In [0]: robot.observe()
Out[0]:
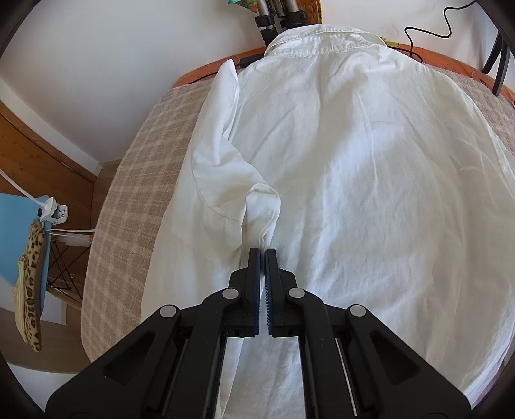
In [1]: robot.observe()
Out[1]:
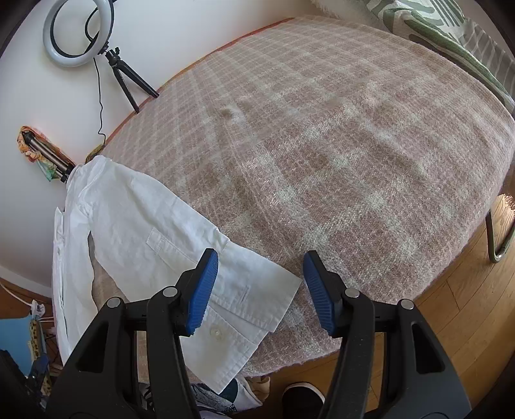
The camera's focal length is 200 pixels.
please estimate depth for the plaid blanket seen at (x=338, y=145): ~5.7 inches
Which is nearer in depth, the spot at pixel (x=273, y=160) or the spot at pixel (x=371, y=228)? the spot at pixel (x=371, y=228)
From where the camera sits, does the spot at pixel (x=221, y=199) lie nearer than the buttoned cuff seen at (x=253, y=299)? no
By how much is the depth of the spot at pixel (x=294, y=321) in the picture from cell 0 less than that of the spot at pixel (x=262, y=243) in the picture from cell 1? 2.7 inches
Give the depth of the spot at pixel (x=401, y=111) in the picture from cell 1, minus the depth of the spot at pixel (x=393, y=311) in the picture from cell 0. 2.2 inches
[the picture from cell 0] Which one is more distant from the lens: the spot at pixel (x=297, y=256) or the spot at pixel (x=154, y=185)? the spot at pixel (x=154, y=185)
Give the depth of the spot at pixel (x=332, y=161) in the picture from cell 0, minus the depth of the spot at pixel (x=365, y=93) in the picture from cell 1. -1.3 inches
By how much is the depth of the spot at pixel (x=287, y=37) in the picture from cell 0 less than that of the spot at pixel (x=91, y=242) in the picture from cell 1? 2.0 inches
